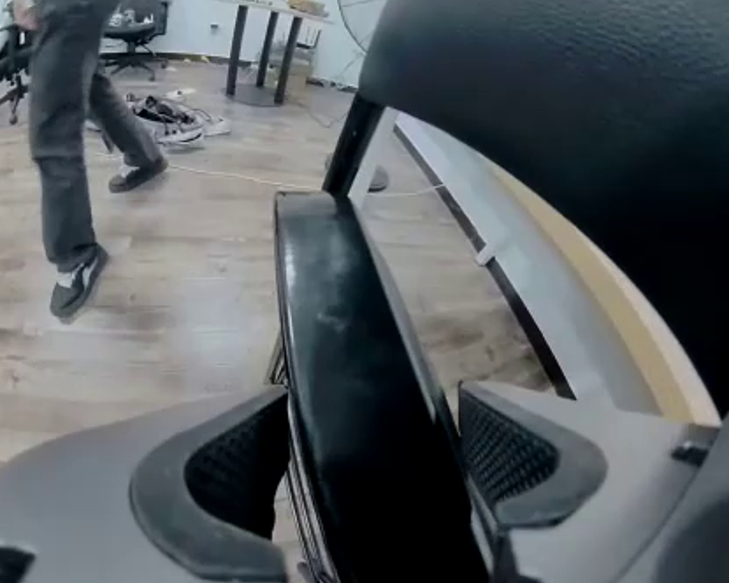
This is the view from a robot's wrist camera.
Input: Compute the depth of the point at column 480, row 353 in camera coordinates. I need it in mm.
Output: about 1093 mm
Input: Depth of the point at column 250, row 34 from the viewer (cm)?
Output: about 187.9 cm
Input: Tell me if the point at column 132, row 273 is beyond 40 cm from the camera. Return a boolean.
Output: true
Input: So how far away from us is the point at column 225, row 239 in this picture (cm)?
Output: about 97.2 cm
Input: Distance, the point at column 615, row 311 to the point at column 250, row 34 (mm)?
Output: about 3440 mm
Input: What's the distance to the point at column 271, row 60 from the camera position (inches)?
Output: about 77.0 in
